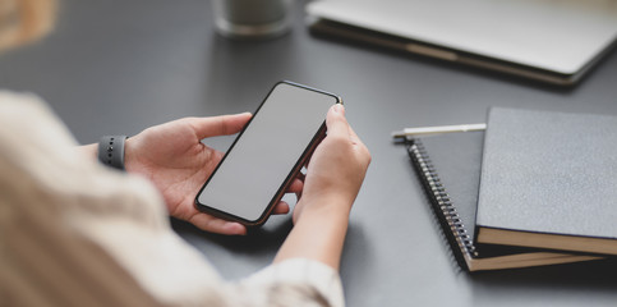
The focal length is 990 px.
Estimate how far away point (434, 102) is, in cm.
105.3
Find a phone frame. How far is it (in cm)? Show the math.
Pixel: (288, 178)
Opposite edges: (224, 219), (326, 92)
Span in the image = sqrt((326 - 224)^2 + (219 - 92)^2) = 163 px
True span: about 14.9 cm
Distance = focal length * true span / span in the image = 990 * 14.9 / 163 = 90.5 cm
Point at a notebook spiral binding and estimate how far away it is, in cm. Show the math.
Pixel: (441, 197)
Opposite edges: (410, 140), (472, 257)
Span in the image = sqrt((472 - 410)^2 + (257 - 140)^2) = 132 px
True span: about 11.9 cm
Distance = focal length * true span / span in the image = 990 * 11.9 / 132 = 89.2 cm
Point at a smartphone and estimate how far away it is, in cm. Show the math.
Pixel: (267, 154)
Opposite edges: (219, 216), (317, 90)
Span in the image = sqrt((317 - 219)^2 + (216 - 90)^2) = 160 px
True span: about 14.6 cm
Distance = focal length * true span / span in the image = 990 * 14.6 / 160 = 90.3 cm
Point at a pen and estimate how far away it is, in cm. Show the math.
Pixel: (437, 129)
Opposite edges: (392, 133), (486, 125)
Span in the image = sqrt((486 - 392)^2 + (133 - 125)^2) = 94 px
True span: about 9.2 cm
Distance = focal length * true span / span in the image = 990 * 9.2 / 94 = 96.9 cm
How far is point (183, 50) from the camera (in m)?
1.187
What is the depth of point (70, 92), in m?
1.103
